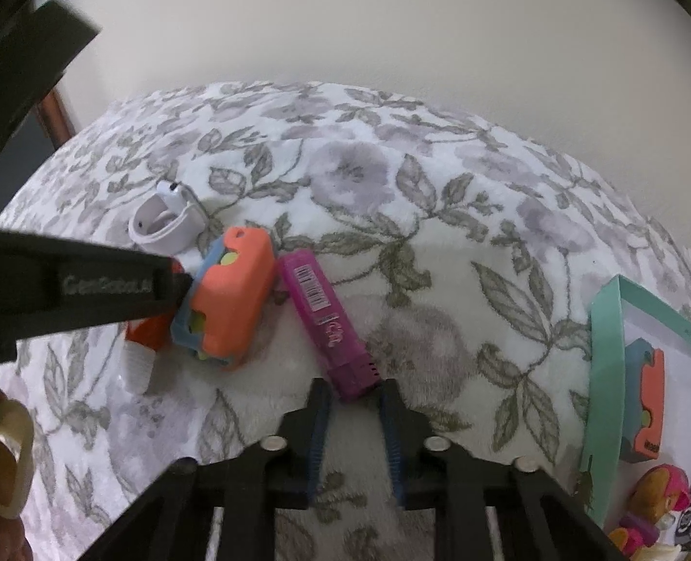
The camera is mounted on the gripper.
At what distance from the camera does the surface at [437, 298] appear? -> The surface at [437, 298] is at a depth of 15.0 centimetres.
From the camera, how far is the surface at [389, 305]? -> From the viewpoint of this photo, the surface at [389, 305] is 14.8 centimetres away.
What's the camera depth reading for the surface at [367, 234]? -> From the viewpoint of this photo, the surface at [367, 234] is 17.5 centimetres away.
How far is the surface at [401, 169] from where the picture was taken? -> The estimated depth of the surface at [401, 169] from the camera is 20.5 centimetres.
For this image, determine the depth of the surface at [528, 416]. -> Measured from the camera, the surface at [528, 416] is 11.3 centimetres away.
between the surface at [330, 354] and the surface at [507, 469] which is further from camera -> Comparing the surface at [507, 469] and the surface at [330, 354], the more distant object is the surface at [330, 354].
